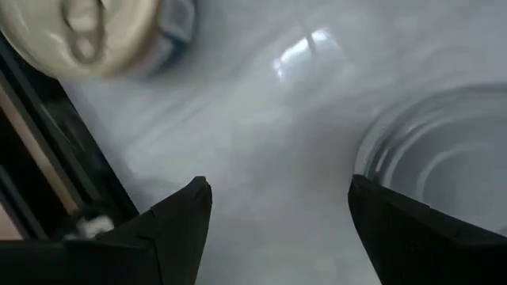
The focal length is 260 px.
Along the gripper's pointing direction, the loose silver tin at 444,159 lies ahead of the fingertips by 2.4 cm.
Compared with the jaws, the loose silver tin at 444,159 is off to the right.
